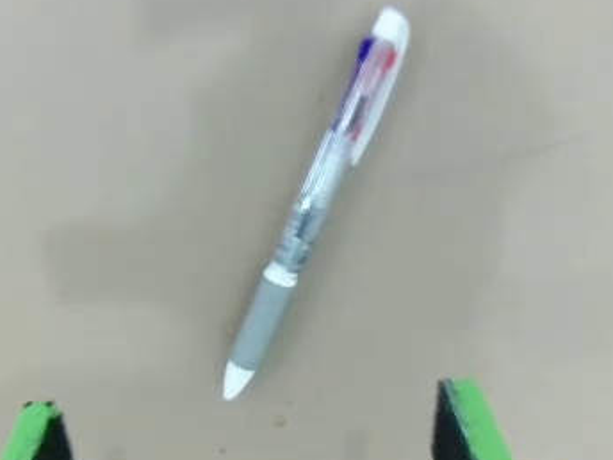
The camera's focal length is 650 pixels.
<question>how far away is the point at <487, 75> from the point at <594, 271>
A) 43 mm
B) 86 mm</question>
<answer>B</answer>
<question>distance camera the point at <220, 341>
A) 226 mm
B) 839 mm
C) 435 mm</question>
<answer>A</answer>
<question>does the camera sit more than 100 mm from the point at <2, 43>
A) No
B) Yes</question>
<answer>B</answer>
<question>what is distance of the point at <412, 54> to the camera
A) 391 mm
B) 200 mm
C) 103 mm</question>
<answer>B</answer>
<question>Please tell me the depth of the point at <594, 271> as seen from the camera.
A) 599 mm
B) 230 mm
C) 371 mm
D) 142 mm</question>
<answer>B</answer>
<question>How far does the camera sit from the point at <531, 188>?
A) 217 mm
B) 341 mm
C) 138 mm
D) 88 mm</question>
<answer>A</answer>
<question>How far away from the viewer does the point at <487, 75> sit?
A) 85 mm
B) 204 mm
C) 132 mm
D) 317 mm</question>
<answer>B</answer>
